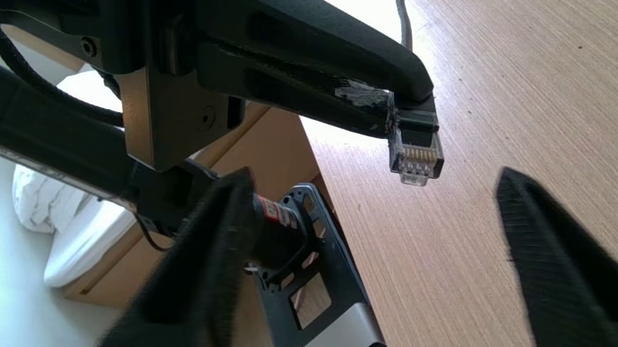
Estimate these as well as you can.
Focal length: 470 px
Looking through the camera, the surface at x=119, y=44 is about 0.14 m away.
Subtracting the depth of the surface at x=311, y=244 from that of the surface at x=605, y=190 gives -0.29 m.
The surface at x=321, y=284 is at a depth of 0.56 m.
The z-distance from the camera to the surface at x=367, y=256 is 0.42 m.
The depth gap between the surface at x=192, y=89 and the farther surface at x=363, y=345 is 0.31 m.
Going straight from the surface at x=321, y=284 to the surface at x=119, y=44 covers 0.46 m.
